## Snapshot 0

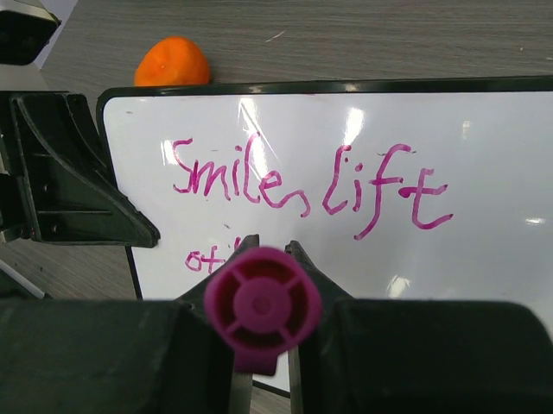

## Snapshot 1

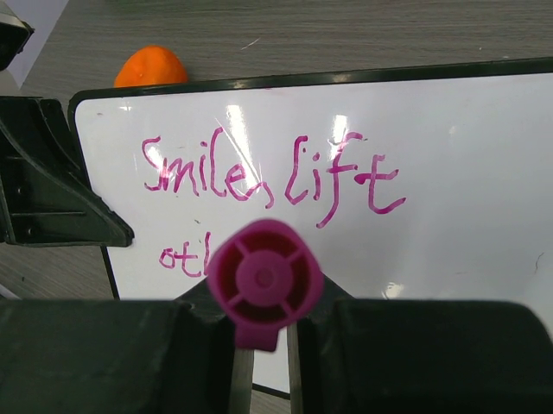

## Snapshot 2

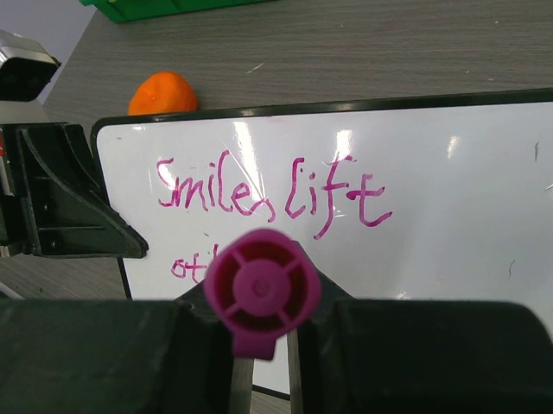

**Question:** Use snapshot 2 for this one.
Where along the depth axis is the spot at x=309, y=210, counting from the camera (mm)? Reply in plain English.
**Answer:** 196 mm.

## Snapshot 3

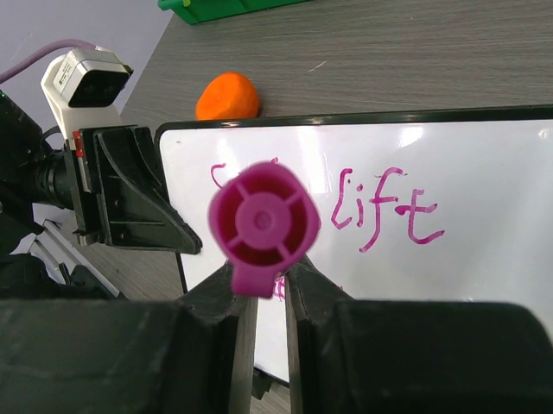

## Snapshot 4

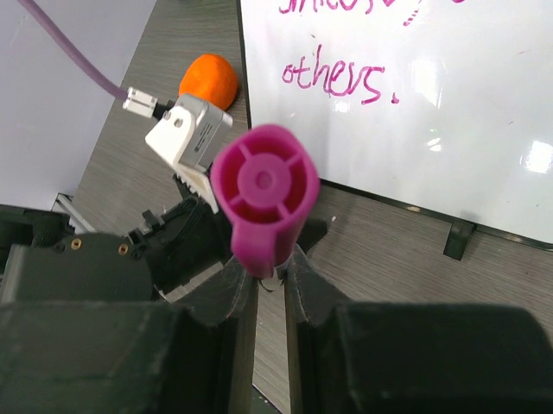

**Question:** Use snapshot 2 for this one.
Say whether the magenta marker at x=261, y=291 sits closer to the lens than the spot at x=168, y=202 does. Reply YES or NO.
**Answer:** YES

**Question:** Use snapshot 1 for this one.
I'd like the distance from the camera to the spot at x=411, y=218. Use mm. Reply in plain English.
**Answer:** Roughly 161 mm.

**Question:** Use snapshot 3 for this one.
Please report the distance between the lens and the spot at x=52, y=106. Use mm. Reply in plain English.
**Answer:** I'd say 257 mm.

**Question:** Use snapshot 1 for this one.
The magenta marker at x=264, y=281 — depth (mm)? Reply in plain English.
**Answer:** The depth is 60 mm.

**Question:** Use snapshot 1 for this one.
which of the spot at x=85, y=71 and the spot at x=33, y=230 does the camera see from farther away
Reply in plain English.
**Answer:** The spot at x=85, y=71, I'd say.

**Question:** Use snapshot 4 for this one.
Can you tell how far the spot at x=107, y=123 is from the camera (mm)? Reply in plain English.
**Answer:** Looks like 690 mm.

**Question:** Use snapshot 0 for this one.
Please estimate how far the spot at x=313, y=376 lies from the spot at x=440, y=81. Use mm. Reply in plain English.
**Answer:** approx 126 mm

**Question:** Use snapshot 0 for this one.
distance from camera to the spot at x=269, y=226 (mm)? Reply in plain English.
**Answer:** That's 193 mm.

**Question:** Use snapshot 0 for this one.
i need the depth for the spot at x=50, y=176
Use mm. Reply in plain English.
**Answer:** Depth: 226 mm.

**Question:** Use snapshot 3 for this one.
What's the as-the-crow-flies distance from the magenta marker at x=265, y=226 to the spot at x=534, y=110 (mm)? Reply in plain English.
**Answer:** Just about 127 mm.

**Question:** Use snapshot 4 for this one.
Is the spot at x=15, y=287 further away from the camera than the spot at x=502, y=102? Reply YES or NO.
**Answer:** NO

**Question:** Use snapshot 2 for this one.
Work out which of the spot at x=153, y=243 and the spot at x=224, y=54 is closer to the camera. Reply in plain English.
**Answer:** Closer: the spot at x=153, y=243

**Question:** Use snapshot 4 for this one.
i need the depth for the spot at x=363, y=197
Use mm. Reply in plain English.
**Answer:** Estimated at 322 mm.

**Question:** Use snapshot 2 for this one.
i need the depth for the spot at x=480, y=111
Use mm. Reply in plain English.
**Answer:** It's 150 mm away.

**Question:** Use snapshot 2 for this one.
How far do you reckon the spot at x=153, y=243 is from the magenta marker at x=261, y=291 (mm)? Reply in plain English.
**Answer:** Around 214 mm, point to point.

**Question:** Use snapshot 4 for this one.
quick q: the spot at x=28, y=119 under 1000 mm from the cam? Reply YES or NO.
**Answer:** YES

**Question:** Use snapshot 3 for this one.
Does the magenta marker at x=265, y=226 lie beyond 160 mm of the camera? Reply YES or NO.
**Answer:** NO

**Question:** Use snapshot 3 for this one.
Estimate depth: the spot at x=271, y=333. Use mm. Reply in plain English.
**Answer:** 260 mm from the camera.

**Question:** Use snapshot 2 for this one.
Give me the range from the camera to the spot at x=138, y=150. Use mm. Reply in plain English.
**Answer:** The spot at x=138, y=150 sits about 233 mm away.

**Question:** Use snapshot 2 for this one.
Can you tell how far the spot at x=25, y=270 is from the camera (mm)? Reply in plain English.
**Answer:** 464 mm, roughly.

